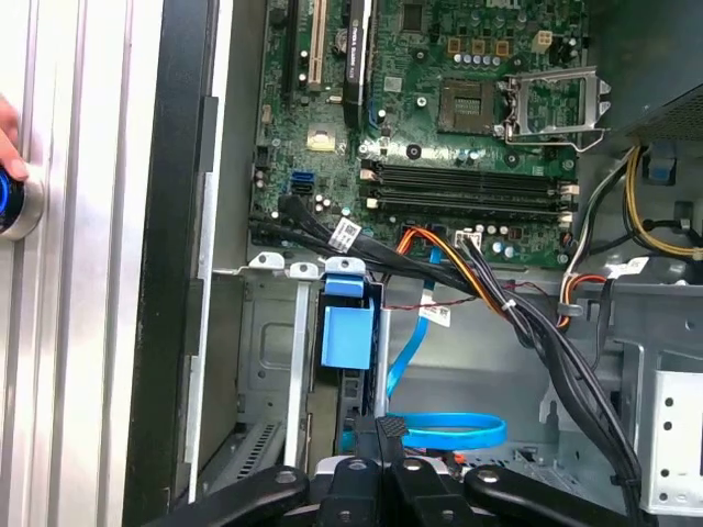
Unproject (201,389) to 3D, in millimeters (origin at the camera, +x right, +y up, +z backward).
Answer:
(-61, -50, -180)

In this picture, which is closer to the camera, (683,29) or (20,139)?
(683,29)

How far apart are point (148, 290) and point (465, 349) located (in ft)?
0.823

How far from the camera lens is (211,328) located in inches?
10.36

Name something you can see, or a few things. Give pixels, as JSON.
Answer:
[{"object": "blue-ringed button", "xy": [12, 198]}, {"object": "light blue data cable", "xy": [445, 429]}]

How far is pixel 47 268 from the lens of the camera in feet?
1.156

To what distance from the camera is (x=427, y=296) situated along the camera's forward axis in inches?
11.20

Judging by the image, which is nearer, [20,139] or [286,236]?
[286,236]

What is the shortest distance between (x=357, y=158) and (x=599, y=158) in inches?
7.49

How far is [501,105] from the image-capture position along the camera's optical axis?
0.331 metres

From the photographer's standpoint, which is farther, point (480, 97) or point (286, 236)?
point (480, 97)

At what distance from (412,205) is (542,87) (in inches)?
5.60

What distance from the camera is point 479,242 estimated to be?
30.6 centimetres

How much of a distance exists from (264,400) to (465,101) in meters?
0.279

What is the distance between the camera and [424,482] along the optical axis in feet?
0.348

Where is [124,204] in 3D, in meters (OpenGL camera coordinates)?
(-0.183, 0.052, -0.353)

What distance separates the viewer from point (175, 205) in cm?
17.4

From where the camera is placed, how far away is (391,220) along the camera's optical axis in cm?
32.0
